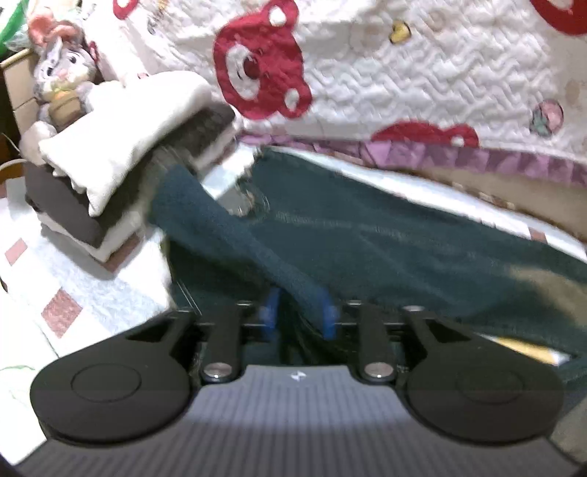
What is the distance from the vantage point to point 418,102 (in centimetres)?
37.0

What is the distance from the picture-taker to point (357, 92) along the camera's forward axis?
403 millimetres

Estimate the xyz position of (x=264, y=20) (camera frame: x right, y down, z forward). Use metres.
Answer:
(-0.055, -0.357, 0.375)

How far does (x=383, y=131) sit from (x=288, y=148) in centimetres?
18.2

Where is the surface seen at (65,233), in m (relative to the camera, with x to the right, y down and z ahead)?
(-0.350, 0.012, 0.305)

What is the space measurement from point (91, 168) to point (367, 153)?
421 millimetres

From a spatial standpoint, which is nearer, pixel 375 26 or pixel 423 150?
pixel 375 26

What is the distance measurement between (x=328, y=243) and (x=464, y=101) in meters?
0.310

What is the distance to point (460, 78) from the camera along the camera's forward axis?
0.314m

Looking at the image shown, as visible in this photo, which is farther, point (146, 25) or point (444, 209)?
point (146, 25)

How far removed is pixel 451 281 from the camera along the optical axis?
25.4cm

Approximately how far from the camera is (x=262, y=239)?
1.037 feet

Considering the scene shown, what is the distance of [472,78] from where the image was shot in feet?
1.000

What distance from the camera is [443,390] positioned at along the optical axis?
0.156 ft

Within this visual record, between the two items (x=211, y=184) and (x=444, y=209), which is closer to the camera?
(x=444, y=209)

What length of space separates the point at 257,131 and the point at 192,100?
19.1 cm

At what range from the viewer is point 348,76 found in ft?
1.288

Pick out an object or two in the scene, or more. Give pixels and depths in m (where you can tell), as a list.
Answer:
- jeans [385, 239]: 0.308 m
- plush toy [62, 81]
- frayed hem [172, 191]
- hanging bear-print quilt [366, 73]: 0.378 m
